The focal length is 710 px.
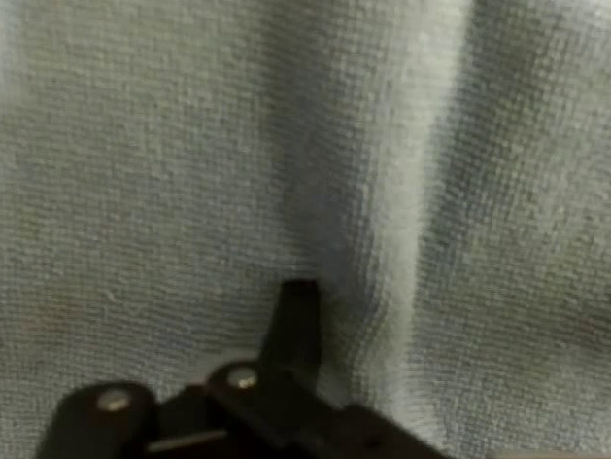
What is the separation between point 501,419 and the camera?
0.152 m

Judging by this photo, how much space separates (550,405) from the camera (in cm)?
15.0

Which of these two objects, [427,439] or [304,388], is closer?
[304,388]

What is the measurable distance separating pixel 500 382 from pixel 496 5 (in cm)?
7.8

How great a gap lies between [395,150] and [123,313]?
0.071 metres

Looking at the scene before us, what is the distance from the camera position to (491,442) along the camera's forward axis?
0.154 meters

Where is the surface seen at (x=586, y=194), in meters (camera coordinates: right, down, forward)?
(0.054, -0.007, 0.133)

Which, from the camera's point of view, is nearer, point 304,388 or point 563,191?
point 304,388

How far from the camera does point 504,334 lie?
0.146 metres

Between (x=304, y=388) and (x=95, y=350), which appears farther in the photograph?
(x=95, y=350)

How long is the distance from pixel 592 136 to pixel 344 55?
4.9 cm

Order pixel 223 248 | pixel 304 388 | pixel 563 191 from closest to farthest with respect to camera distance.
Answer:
1. pixel 304 388
2. pixel 563 191
3. pixel 223 248

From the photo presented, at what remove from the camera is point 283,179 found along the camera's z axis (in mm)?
144

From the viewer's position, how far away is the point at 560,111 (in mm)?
128

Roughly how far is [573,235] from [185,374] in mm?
89

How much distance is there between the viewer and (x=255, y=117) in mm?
142

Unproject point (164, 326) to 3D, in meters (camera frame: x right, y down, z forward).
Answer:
(-0.030, 0.021, 0.160)

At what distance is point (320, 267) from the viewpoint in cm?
14.8

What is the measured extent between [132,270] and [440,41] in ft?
0.262

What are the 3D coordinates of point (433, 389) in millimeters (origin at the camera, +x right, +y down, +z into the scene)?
(28, 35, 153)

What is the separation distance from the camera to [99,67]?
0.464ft

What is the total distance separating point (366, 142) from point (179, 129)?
3.8 cm

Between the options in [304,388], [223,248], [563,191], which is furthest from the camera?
[223,248]
